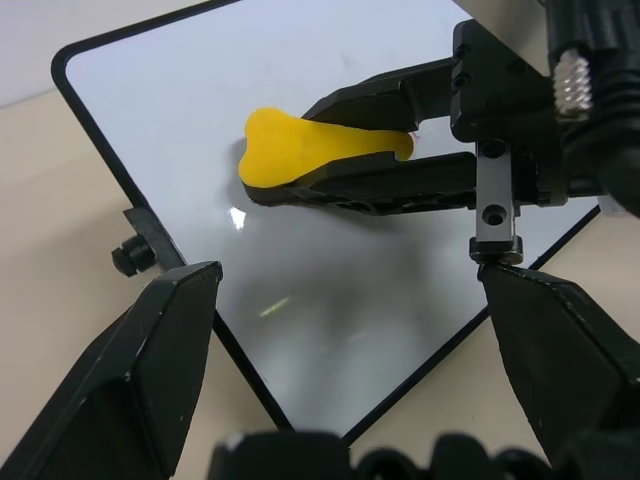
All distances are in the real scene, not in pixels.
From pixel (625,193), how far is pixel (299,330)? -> About 10.4cm
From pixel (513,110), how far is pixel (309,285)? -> About 8.8cm
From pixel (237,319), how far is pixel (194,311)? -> About 5.5cm
